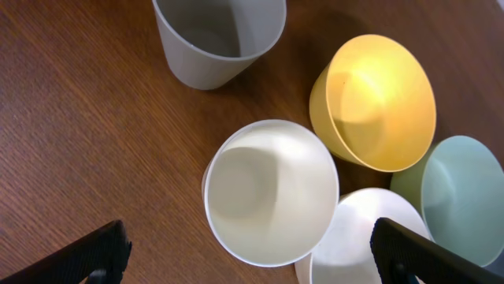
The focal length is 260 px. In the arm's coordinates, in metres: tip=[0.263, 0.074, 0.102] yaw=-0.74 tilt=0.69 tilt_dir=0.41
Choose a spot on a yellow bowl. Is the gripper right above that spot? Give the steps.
Yellow bowl: at (373, 105)
Spot straight below the gripper: (204, 207)
Error right in the image ~ 0.173 m
Error up in the image ~ 0.103 m
Image right, in the arm's axes = (cos(yaw), sin(yaw)) = (cos(-0.74), sin(-0.74)) = (0.738, -0.674)
Image up, in the arm's axes = (-sin(yaw), cos(yaw)) = (0.674, 0.738)
Move = error right * image right + error up * image up = 0.173 * (0.738, -0.674) + 0.103 * (0.674, 0.738) = (0.197, -0.041) m
Target = tip + move = (0.263, 0.074) + (0.197, -0.041) = (0.460, 0.033) m
Distance to move = sqrt(0.197**2 + (-0.041)**2) = 0.201 m
Lined up (within 0.02 m)? 0.201 >= 0.02, so no
